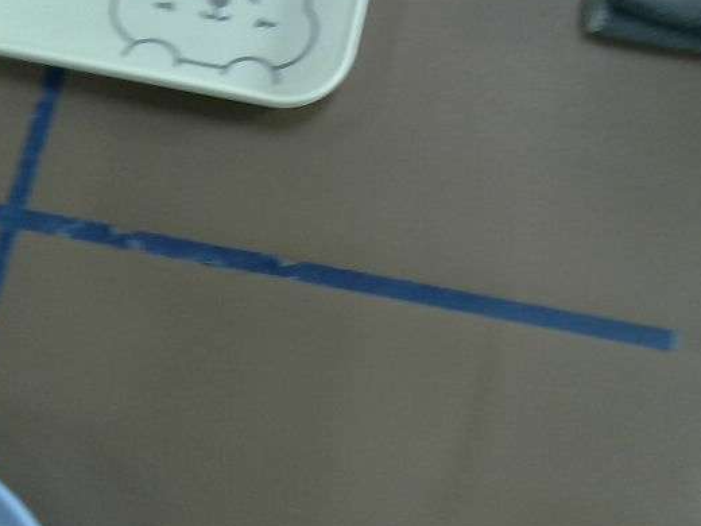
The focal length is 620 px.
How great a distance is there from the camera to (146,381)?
0.295 metres

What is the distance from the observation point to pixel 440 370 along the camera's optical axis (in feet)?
0.960

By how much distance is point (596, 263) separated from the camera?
11.69 inches

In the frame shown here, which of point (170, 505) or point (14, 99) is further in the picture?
point (14, 99)

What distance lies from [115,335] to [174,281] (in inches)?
1.43

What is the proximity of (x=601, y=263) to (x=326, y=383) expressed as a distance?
144 millimetres

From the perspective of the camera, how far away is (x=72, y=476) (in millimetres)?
290

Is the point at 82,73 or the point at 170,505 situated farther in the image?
the point at 82,73

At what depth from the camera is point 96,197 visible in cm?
30.6

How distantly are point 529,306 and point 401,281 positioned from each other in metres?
0.062

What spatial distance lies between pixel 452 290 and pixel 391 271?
30mm

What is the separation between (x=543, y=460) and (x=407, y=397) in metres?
0.068

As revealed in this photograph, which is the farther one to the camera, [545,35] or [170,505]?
[545,35]

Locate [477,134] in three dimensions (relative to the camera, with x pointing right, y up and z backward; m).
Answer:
(0.064, 0.064, -0.307)

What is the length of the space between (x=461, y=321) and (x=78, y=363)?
179 mm

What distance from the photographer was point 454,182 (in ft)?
0.998

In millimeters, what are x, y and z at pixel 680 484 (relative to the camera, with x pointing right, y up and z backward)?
(152, -102, -284)

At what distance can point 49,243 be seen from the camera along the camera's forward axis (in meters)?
0.304

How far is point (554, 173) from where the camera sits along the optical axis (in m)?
0.304

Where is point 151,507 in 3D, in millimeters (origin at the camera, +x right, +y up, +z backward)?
(-89, -110, -289)

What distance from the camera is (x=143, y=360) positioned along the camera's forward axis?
0.973ft
